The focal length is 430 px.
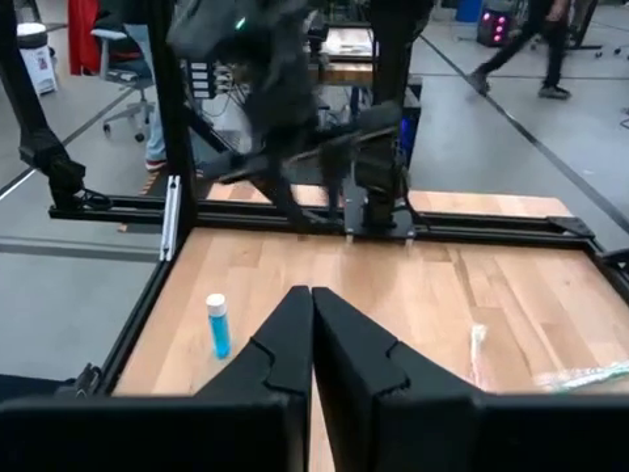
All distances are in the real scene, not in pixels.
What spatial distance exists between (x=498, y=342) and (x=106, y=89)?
438.4 centimetres

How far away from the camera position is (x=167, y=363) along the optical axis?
0.540m

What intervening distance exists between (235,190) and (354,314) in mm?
856

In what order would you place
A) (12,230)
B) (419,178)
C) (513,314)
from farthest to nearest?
1. (419,178)
2. (12,230)
3. (513,314)

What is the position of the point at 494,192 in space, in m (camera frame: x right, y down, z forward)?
(1.127, -0.279, 2.789)

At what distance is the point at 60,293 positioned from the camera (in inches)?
69.93

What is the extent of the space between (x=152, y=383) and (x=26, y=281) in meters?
1.723

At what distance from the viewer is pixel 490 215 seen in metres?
0.851

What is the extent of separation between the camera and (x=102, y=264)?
6.419 feet

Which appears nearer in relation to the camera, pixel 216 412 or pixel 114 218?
pixel 216 412

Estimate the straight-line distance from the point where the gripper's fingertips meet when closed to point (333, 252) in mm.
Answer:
649

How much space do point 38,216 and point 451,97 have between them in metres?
3.792

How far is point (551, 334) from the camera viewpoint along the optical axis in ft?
2.044

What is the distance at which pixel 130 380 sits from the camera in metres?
0.514

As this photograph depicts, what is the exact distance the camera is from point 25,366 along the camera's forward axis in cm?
146.2

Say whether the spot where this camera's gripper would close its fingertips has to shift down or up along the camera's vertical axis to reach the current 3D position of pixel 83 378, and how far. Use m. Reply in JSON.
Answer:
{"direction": "down", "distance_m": 0.145}

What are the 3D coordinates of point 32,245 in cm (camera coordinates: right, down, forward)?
(-144.6, 5.0, 204.0)

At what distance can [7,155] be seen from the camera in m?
2.867

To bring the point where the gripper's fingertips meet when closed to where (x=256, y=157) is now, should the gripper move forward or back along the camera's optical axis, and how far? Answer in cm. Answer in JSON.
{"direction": "forward", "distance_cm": 28.8}

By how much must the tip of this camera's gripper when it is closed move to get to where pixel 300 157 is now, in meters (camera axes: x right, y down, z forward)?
(-0.013, -0.087, 0.266)

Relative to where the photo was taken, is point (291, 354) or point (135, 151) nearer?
point (291, 354)

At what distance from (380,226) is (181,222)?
0.363 m

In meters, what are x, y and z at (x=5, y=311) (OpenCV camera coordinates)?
(-1.304, 0.319, 1.672)

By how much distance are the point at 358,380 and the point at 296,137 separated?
1.081 ft

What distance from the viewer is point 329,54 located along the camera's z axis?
1.954m

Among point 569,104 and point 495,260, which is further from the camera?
point 569,104

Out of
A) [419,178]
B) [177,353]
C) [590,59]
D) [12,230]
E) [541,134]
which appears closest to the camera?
[177,353]
